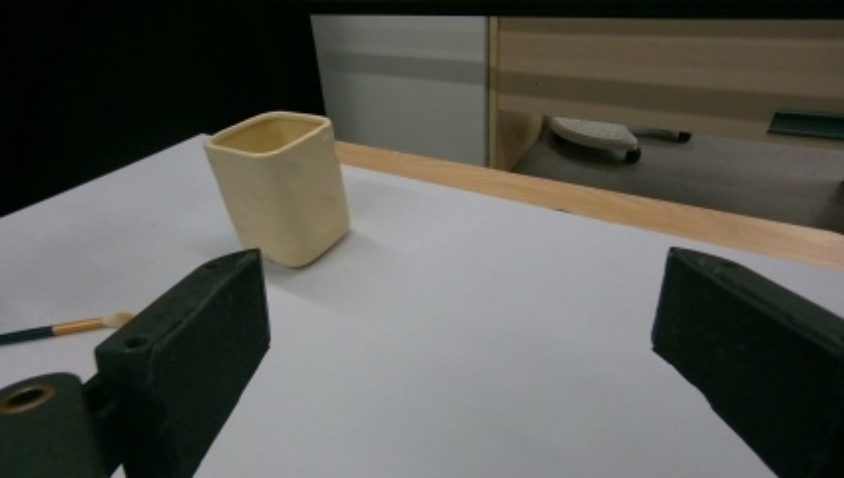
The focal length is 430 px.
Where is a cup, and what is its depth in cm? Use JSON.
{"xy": [271, 154], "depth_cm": 30.2}
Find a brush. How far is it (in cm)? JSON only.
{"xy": [32, 333], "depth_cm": 32.0}
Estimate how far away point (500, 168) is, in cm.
164.8
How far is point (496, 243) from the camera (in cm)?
37.7
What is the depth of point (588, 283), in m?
0.327
